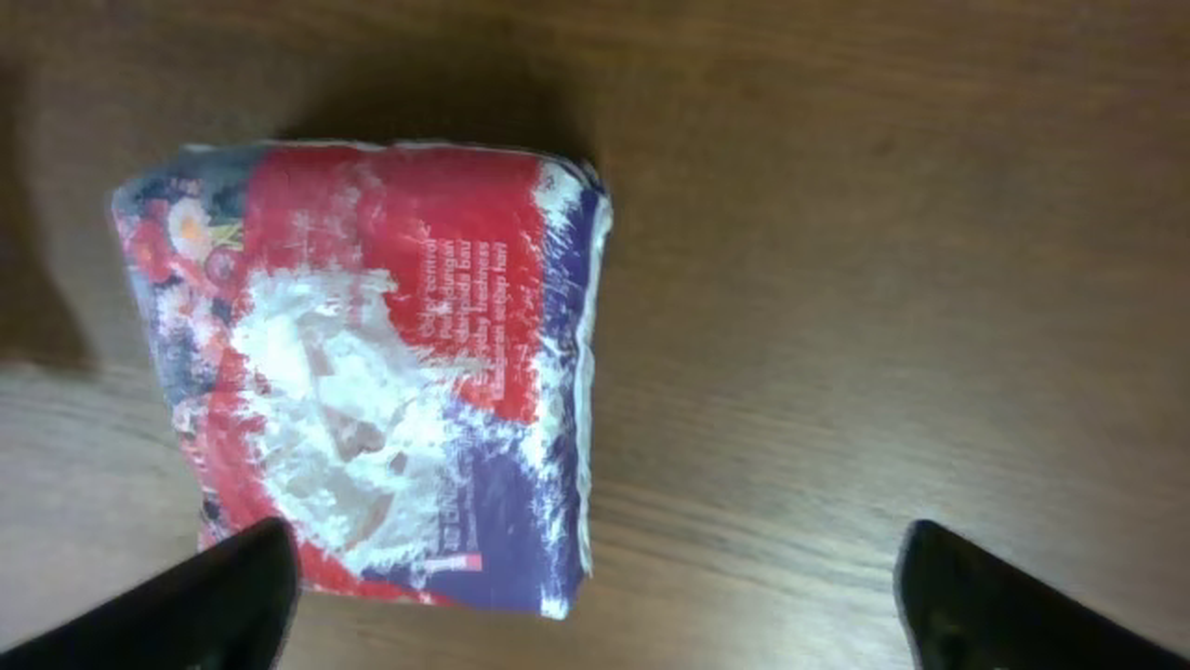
1. Camera distance of the snack bag? Round it. Don't use digits.
Fifteen centimetres.
2. How wide does the hand have to open to take the snack bag? Round it. Don't use digits.
Twelve centimetres.
